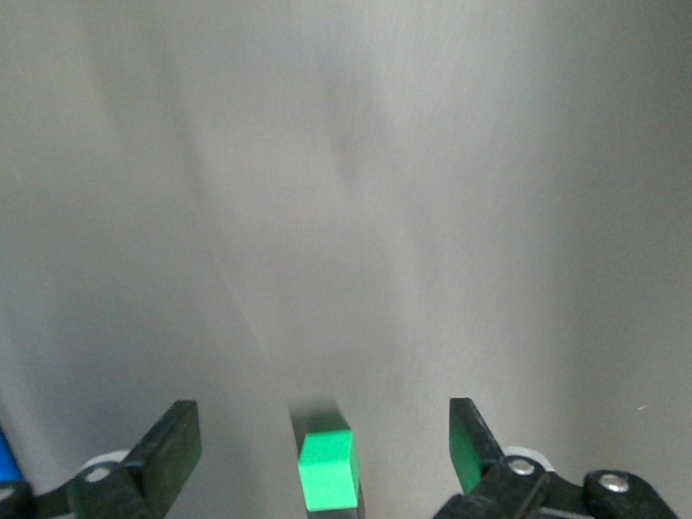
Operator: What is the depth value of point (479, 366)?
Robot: 292 millimetres
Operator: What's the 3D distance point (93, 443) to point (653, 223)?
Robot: 422 millimetres
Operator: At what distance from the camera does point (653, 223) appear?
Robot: 261 millimetres
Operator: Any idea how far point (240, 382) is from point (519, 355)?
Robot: 196 millimetres
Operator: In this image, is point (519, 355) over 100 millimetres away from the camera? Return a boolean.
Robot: true
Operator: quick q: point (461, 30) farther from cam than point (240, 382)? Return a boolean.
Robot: false
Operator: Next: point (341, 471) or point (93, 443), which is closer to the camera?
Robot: point (341, 471)
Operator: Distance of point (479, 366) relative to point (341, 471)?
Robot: 115 millimetres
